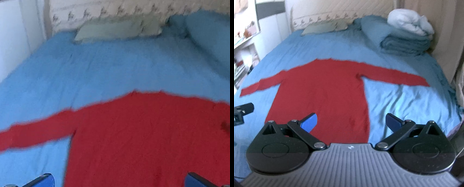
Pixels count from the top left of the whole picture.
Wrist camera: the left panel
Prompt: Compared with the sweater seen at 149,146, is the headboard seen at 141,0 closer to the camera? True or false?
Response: False

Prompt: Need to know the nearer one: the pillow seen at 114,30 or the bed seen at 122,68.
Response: bed

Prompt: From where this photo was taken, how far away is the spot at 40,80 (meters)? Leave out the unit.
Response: 0.934

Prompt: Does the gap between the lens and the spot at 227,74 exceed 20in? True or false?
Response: True

